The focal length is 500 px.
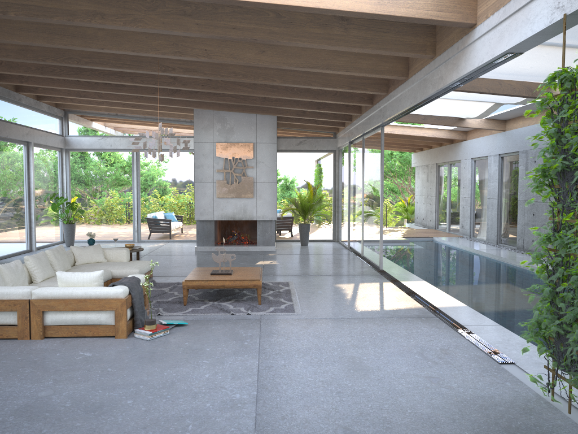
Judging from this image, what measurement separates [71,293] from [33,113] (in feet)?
29.7

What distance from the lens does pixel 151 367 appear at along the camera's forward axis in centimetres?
437

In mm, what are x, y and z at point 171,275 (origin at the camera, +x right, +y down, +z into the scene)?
(-2103, 1049, 8987)

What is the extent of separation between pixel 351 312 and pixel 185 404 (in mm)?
3124

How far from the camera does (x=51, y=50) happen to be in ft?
26.4

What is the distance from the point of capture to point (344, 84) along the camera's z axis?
8270 millimetres

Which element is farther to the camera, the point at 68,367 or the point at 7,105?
the point at 7,105

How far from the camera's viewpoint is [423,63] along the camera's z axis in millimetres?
6450

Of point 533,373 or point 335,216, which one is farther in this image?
point 335,216

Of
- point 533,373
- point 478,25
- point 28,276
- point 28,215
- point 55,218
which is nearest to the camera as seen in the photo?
point 533,373

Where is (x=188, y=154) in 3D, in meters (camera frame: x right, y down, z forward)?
(-2.89, -1.80, 14.43)

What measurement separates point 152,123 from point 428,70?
32.5ft

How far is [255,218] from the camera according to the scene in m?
12.5

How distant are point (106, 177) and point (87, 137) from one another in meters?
1.23

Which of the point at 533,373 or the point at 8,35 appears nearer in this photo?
the point at 533,373

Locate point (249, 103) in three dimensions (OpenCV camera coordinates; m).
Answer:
(-0.84, -2.38, 10.54)

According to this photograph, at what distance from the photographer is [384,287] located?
312 inches

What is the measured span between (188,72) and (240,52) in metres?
1.48

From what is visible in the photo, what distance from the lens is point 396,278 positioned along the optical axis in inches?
344

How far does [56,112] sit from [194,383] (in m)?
11.9

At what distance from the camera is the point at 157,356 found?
4.65 metres

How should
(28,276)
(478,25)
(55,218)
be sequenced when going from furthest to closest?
(55,218) → (28,276) → (478,25)

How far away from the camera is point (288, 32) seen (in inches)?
231
